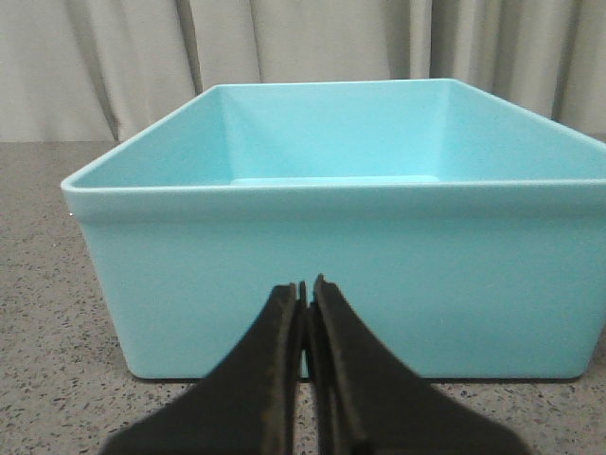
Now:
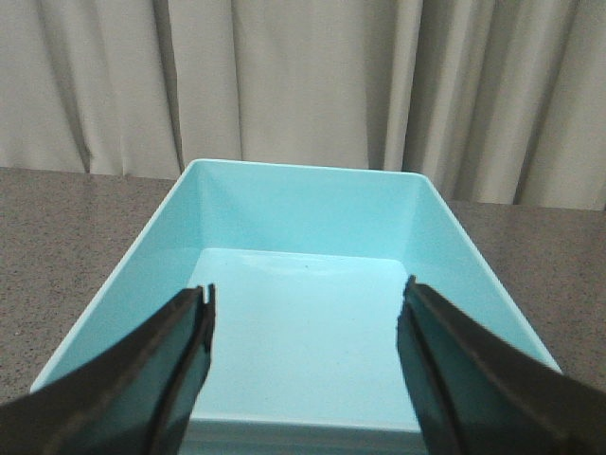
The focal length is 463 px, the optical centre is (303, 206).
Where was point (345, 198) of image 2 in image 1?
[371, 112]
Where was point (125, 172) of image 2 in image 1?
hidden
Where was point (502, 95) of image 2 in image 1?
[527, 16]
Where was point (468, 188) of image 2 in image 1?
hidden
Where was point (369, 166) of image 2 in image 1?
hidden
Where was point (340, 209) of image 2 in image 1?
[367, 125]
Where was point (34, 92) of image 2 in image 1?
[61, 64]
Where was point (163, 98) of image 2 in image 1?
[183, 56]
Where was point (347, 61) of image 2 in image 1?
out of view
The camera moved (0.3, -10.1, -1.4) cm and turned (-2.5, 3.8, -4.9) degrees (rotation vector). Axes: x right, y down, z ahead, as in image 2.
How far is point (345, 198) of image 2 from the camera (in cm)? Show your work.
Same point in image 1: (371, 112)
Lens distortion: small
Without the rotation = (371, 112) rotated by (2.5, -3.8, 4.9) degrees = (349, 97)
Shift in y = 97 − 198 = -101 px
Pixels from centre = 97 − 206 = -109 px
Depth = (focal length × move down − pixels from centre × move ahead) / shift = (463 × (-10.1) − (-109) × (-1.4)) / (-101) = (-4676.3 − 152.6) / (-101) = -4828.9 / (-101) = 47.8 cm
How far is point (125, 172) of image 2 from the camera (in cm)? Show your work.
Same point in image 1: hidden, so can't triangulate
Estimated depth ≈ 68.8 cm
